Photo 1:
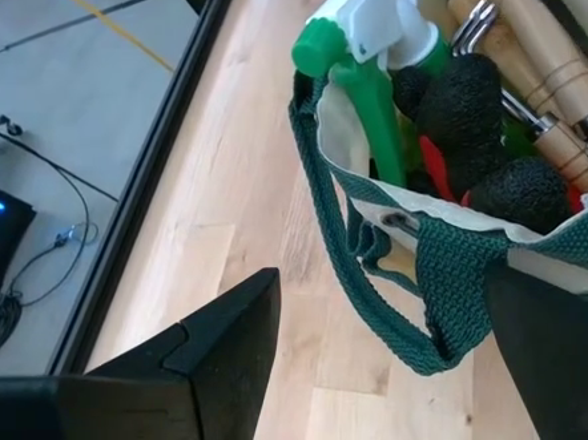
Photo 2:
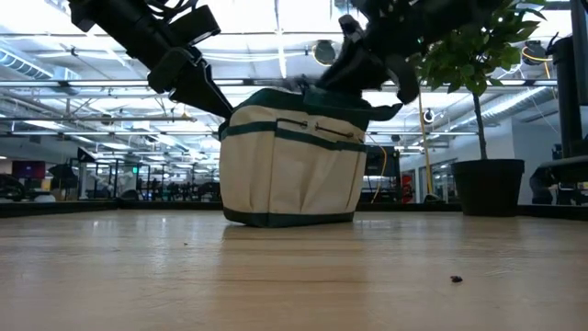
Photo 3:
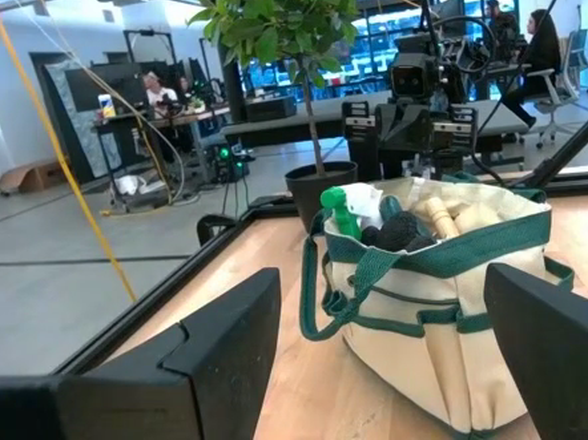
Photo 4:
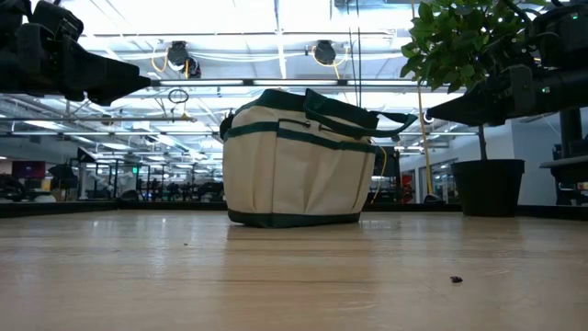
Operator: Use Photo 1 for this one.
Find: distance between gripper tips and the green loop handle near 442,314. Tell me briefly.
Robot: It measures 26 mm.
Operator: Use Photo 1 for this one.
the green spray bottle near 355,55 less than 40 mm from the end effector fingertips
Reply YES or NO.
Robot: NO
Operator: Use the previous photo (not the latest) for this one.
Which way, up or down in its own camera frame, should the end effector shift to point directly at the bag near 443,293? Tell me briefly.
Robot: The answer is down.
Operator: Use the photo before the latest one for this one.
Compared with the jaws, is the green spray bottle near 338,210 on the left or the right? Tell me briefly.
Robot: left
